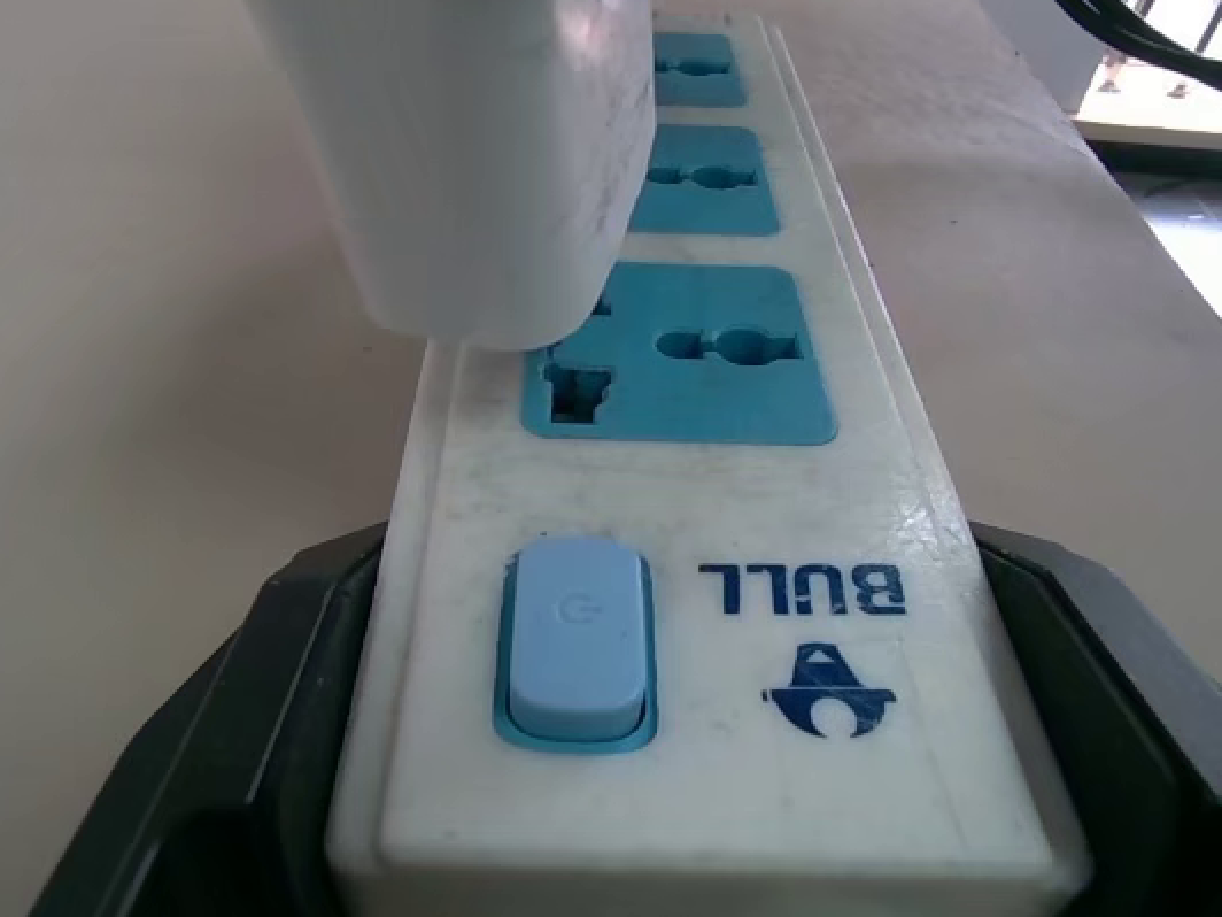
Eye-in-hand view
**How long is the blue switch near [577, 658] in actual size? Reply in plain English.**
Measured end to end, the blue switch near [577, 658] is approximately 0.7 inches.

**Not the length, the width: how wide is the blue switch near [577, 658]? Reply in plain English.**
The blue switch near [577, 658] is roughly 0.5 inches across.

